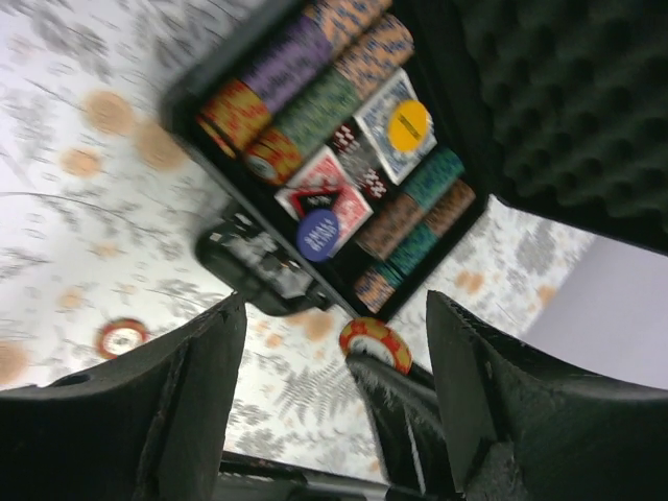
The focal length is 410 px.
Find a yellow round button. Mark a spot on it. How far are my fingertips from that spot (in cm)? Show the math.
Where the fingertips would meet: at (334, 305), depth ≈ 14.9 cm
Yellow round button: at (409, 122), depth ≈ 38.1 cm
Ahead = object depth - fingertip depth = 38.1 - 14.9 = 23.2 cm
Right of the fingertips ≈ 6.7 cm
Down from the fingertips ≈ -14.0 cm
Distance = √(ahead² + right² + down²) = √(23.2² + 6.7² + (-14.0)²) = 27.9 cm
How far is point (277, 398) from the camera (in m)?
0.484
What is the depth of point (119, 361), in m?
0.085
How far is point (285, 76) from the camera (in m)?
0.289
